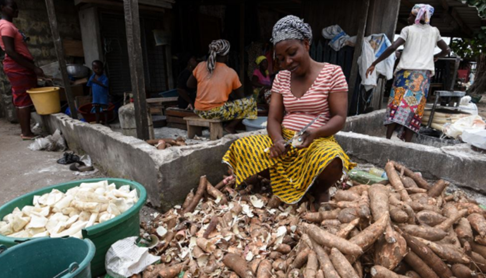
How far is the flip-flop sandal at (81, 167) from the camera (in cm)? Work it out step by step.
Endpoints: (69, 165), (94, 168)
Real span ~ 33.0 cm
Span in pixels = sqrt((94 - 69)**2 + (168 - 165)**2) = 25 px
Focal length ~ 290 px
Distance = focal length * real span / span in pixels = 290 * 33.0 / 25 = 382.8 cm
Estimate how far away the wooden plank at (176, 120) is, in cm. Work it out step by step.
Endpoints: (166, 119), (185, 121)
Real span ~ 37.3 cm
Span in pixels = sqrt((185 - 166)**2 + (121 - 119)**2) = 19 px
Distance = focal length * real span / span in pixels = 290 * 37.3 / 19 = 569.3 cm
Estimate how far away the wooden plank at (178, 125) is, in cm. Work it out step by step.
Endpoints: (166, 125), (186, 126)
Real span ~ 39.2 cm
Span in pixels = sqrt((186 - 166)**2 + (126 - 125)**2) = 20 px
Distance = focal length * real span / span in pixels = 290 * 39.2 / 20 = 568.4 cm
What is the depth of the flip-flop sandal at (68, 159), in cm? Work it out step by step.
Endpoints: (56, 160), (79, 160)
Real span ~ 32.4 cm
Span in pixels = 79 - 56 = 23 px
Distance = focal length * real span / span in pixels = 290 * 32.4 / 23 = 408.5 cm
